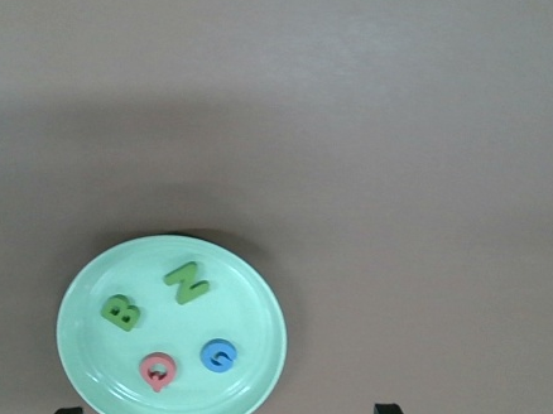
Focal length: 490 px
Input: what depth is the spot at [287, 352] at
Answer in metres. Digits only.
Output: 0.449
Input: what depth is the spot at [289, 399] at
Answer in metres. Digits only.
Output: 0.461
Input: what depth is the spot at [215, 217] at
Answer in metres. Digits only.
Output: 0.416
